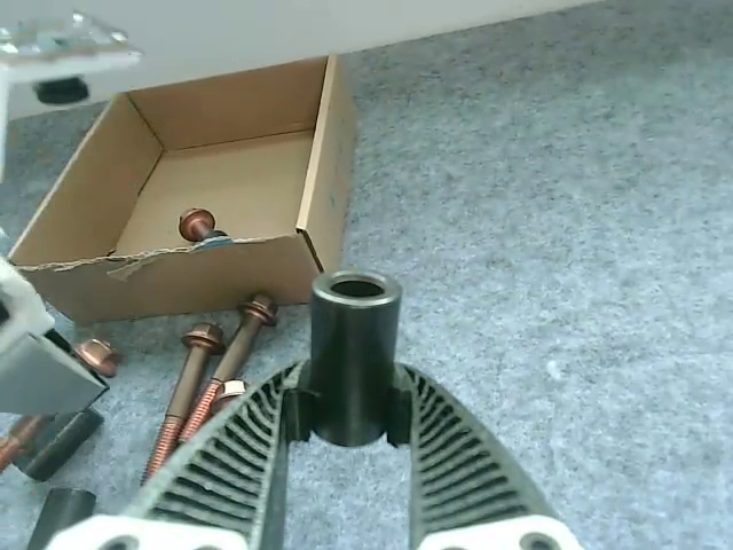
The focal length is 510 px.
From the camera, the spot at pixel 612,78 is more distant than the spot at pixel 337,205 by 4.9 cm.
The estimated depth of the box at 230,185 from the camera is 33.5 cm.
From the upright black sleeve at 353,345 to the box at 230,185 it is 26.2 cm.
